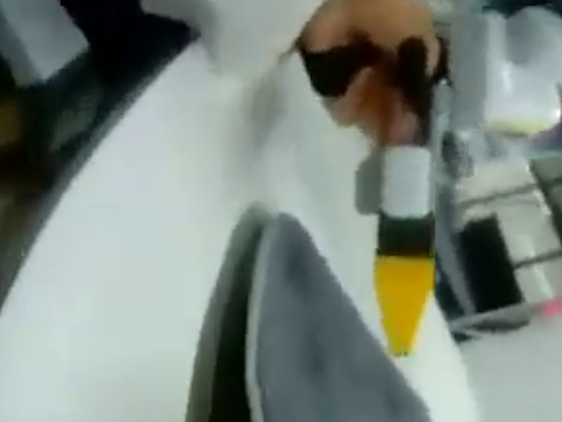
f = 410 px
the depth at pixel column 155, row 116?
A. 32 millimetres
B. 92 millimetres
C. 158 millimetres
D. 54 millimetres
C. 158 millimetres
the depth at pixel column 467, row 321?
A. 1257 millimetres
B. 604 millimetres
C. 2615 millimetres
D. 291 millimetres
C. 2615 millimetres
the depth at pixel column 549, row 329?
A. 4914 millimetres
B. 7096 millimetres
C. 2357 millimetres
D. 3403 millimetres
C. 2357 millimetres
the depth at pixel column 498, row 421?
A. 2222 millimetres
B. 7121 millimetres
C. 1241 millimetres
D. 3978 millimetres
A. 2222 millimetres
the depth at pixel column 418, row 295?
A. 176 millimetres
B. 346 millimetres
A. 176 millimetres
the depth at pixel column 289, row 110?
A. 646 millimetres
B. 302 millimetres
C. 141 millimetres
B. 302 millimetres
